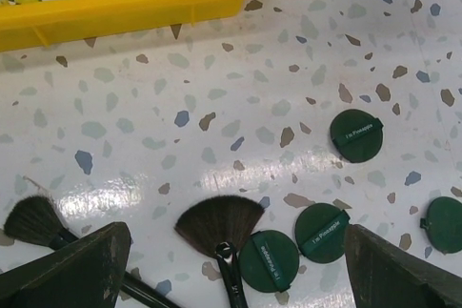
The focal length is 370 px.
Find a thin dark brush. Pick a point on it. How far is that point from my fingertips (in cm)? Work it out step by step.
Where the fingertips would meet: at (236, 231), depth ≈ 14.8 cm
Thin dark brush: at (33, 223), depth ≈ 28.2 cm
Forward = object depth - fingertip depth = 28.2 - 14.8 = 13.4 cm
Right of the fingertips ≈ -16.3 cm
Down from the fingertips ≈ 1.7 cm
Total distance = √(forward² + right² + down²) = √(13.4² + (-16.3)² + 1.7²) = 21.2 cm
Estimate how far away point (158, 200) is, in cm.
31.3
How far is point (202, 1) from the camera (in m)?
0.29
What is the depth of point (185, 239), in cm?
31.1
